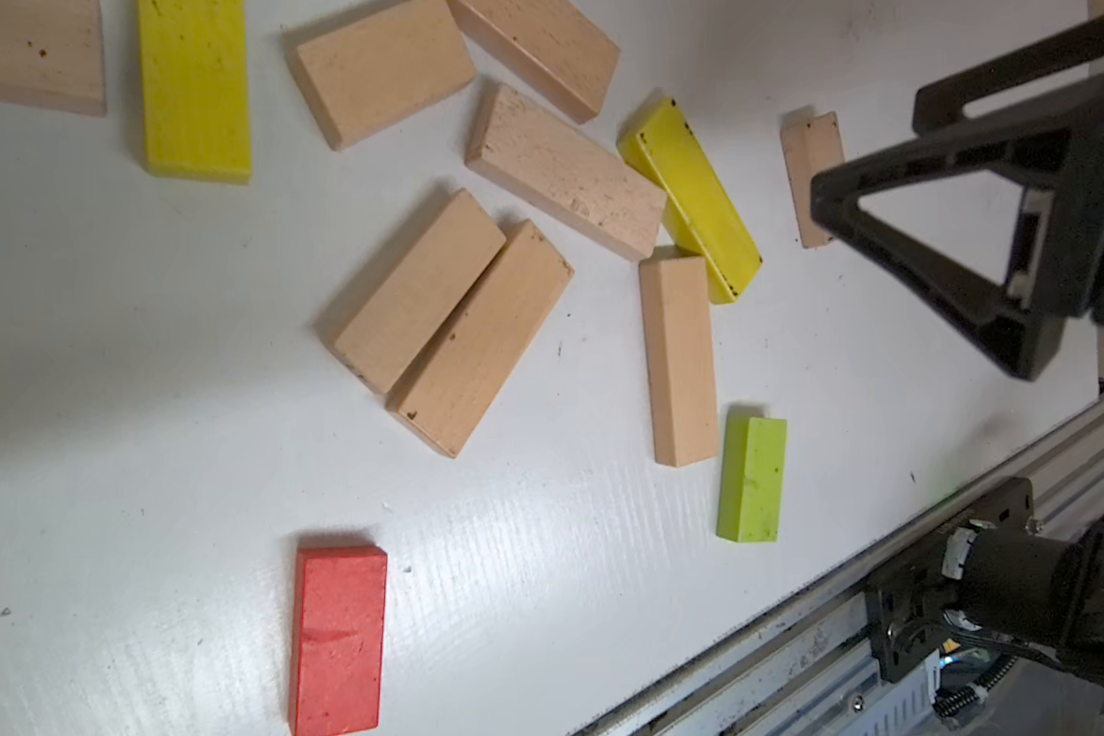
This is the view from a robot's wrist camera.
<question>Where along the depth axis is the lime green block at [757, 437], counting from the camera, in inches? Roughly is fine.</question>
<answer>12 in.</answer>
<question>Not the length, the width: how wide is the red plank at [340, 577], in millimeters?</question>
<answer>29 mm.</answer>
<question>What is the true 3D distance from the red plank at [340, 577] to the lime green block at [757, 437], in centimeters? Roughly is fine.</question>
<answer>21 cm.</answer>
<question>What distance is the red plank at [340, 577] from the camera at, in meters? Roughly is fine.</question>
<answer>0.21 m.</answer>
